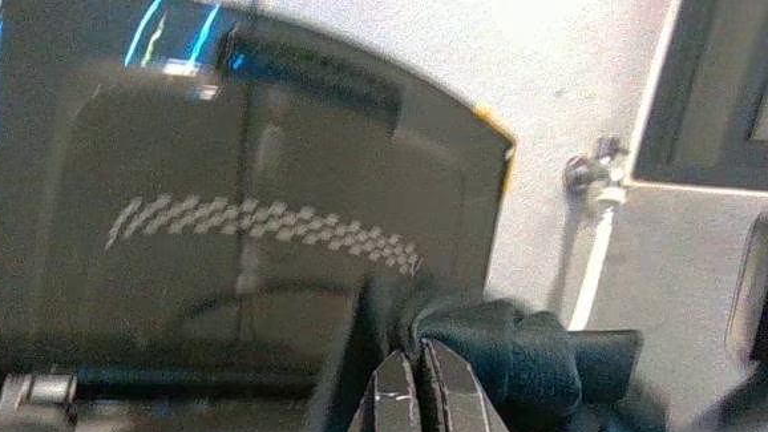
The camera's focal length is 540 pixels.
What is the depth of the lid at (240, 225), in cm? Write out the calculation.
Real size ≈ 28.0 cm
Edges: (230, 383), (254, 14)
Size in the image = √((254 - 230)² + (383 - 14)²) = 370 px
Depth = focal length · real size / size in the image = 540 · 28.0 / 370 = 40.9 cm
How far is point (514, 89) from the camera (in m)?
0.714
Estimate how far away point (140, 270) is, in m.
0.401
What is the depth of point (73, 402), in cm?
38.1
